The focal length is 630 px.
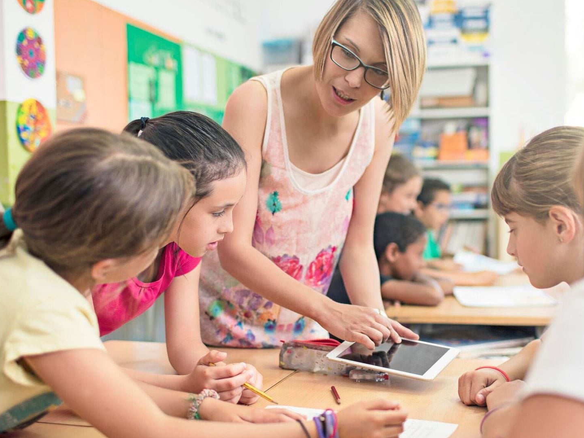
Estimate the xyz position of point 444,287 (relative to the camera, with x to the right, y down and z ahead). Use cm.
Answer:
(69, 31, 280)

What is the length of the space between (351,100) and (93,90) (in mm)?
1885

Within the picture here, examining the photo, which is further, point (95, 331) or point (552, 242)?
point (552, 242)

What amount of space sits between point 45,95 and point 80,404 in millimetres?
1993

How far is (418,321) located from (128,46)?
79.1 inches

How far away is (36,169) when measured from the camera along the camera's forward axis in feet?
2.68

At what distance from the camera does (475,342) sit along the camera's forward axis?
7.69 ft

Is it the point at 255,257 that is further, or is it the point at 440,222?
the point at 440,222

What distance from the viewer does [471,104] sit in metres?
4.81

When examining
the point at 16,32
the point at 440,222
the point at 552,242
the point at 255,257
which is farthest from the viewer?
the point at 440,222

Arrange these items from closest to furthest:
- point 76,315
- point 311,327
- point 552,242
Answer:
1. point 76,315
2. point 552,242
3. point 311,327

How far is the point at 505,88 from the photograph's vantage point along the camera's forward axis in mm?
5156

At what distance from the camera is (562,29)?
16.3ft

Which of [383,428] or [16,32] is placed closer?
[383,428]

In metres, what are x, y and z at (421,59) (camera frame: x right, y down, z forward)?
(0.28, -0.34, 1.34)

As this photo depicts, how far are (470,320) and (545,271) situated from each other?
1170mm

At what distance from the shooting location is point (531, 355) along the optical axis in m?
1.24

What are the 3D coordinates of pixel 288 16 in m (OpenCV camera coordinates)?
(-0.03, -1.73, 5.37)

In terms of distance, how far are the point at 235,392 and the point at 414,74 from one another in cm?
75

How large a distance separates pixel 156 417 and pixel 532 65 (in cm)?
500

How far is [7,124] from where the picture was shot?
2.29m

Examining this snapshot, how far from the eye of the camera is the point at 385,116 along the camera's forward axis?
5.26 feet

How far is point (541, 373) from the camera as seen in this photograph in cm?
60
